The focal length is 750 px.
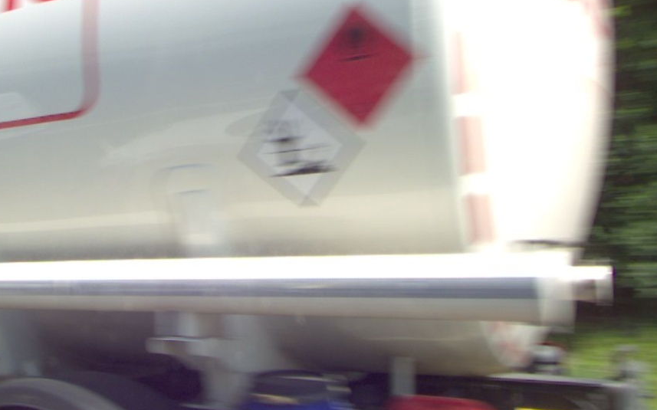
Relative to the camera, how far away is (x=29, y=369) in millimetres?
3560

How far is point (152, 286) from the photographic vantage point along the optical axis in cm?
215

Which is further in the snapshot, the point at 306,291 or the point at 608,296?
the point at 608,296

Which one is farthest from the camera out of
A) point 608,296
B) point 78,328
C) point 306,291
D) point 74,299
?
point 78,328

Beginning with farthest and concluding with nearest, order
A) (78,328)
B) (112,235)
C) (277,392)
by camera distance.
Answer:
(277,392) > (78,328) > (112,235)

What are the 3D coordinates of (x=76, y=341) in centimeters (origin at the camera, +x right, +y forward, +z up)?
(-94, 269, -49)

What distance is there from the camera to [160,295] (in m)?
2.14

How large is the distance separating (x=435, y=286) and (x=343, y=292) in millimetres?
438

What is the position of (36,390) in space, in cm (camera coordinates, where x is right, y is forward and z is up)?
(-154, 376, -94)

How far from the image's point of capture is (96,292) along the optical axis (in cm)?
225

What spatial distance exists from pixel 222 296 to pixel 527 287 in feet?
2.60

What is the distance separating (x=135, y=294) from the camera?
85.8 inches

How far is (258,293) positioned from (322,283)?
1.75 feet

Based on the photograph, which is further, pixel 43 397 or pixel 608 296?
pixel 43 397

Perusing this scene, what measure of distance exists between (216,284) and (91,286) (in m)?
0.44

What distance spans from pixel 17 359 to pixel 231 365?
129cm

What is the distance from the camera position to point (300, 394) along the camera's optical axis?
13.1 feet

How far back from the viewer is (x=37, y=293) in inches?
93.7

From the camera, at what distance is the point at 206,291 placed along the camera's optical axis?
2.10 m

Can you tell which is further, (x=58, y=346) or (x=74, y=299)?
(x=58, y=346)

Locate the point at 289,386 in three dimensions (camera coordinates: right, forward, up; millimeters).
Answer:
(-195, 3765, -880)

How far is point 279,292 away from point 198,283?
0.39 metres

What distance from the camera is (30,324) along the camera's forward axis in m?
2.71
